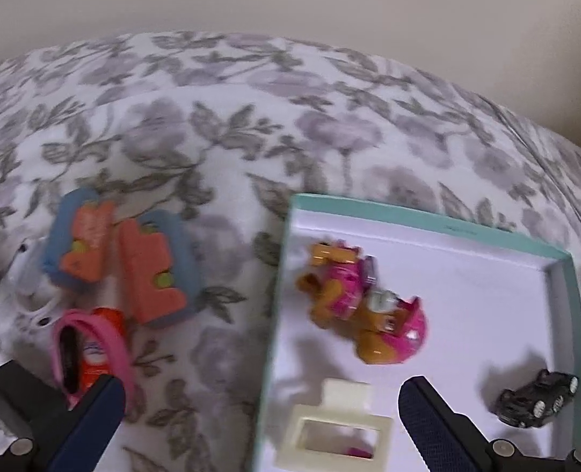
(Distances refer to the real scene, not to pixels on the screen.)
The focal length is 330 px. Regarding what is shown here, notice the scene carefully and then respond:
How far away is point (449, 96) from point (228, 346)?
1.104 ft

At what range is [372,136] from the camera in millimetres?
265

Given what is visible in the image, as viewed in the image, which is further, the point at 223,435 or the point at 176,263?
the point at 176,263

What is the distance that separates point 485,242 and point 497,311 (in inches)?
1.92

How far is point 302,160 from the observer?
244 millimetres

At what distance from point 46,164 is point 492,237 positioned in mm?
366

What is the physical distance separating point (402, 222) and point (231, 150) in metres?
0.135

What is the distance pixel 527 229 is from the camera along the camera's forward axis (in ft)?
0.786

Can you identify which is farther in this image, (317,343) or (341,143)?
(341,143)

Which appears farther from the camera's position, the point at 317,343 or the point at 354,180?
the point at 354,180

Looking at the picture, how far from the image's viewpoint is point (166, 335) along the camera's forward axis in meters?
0.177

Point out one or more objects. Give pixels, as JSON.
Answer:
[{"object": "tray", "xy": [573, 332]}]

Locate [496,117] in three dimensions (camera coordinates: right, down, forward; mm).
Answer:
(239, -144, 313)

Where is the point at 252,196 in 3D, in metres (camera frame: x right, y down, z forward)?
(-0.026, -0.028, 0.226)

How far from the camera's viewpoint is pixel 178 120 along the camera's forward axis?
0.848 feet

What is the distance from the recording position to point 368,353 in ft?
0.493

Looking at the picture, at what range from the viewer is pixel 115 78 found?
299 mm

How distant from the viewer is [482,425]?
15.8cm
